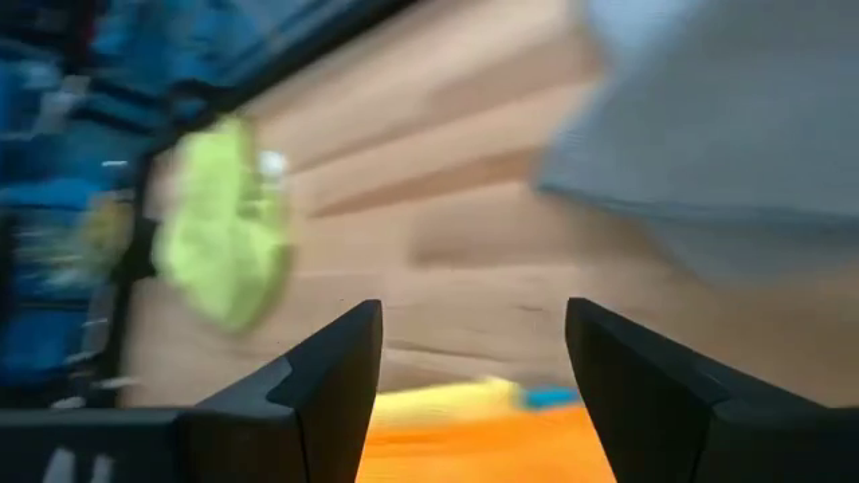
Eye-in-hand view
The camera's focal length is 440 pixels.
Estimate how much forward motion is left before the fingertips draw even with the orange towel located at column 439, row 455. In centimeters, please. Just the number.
4.1
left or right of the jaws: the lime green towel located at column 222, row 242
left
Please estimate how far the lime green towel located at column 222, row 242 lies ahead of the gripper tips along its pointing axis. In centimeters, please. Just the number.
26.9
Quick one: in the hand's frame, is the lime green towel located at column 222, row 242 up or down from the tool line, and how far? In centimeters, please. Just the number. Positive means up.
-8.0
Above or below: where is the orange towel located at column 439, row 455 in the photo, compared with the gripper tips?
below
